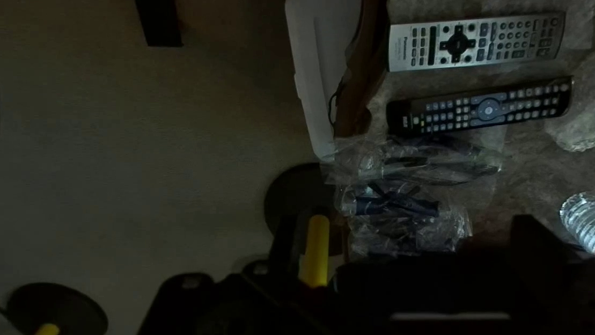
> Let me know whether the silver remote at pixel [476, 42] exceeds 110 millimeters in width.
No.
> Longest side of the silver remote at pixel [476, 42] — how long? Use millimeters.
194 millimeters.
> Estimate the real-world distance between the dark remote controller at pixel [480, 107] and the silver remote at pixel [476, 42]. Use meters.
0.075 meters.
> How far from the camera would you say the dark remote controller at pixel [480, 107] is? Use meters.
0.458 meters.
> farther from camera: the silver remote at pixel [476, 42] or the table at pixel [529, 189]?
The table.
